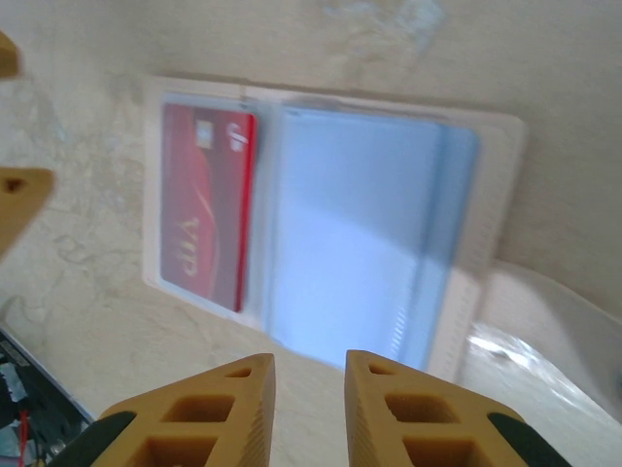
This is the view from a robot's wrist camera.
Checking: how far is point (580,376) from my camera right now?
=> 0.112 m
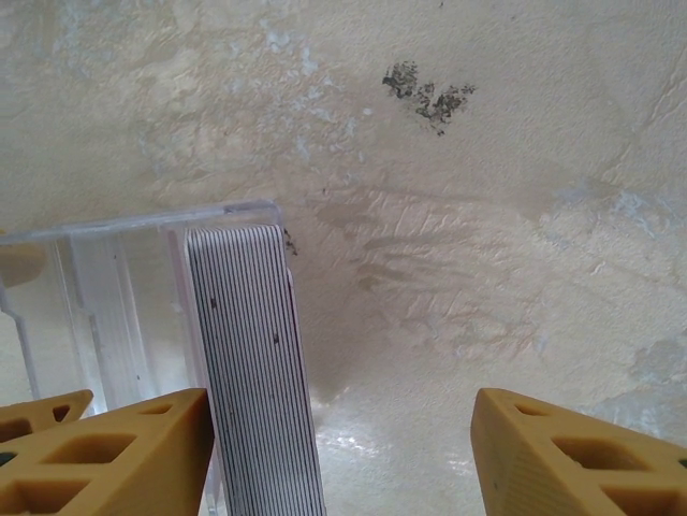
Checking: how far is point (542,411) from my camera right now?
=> 0.080 m
